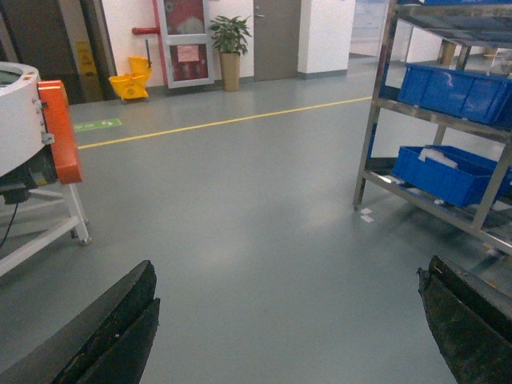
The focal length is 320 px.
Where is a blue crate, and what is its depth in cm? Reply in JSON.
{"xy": [477, 98], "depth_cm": 132.7}
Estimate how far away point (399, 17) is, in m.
1.472
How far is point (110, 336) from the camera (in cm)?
7.7
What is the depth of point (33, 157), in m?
1.276
